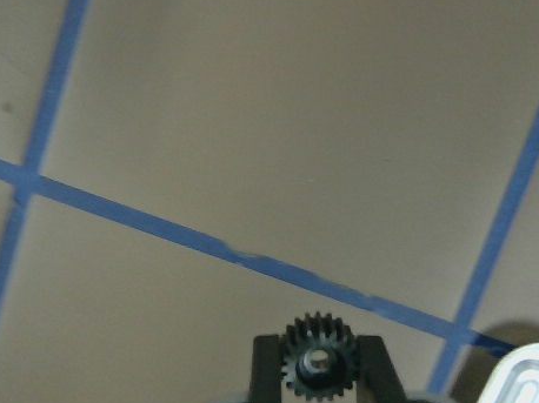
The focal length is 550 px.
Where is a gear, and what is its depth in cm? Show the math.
Pixel: (320, 357)
Endpoints: (318, 313), (321, 399)
Size in pixels = sqrt((321 - 318)^2 + (399 - 313)^2) = 86 px
Physical size: about 2.2 cm
Distance = focal length * physical size / size in pixels = 550 * 2.2 / 86 = 14.1 cm
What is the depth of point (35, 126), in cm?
27.5
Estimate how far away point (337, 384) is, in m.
0.13
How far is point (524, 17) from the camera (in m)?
0.27
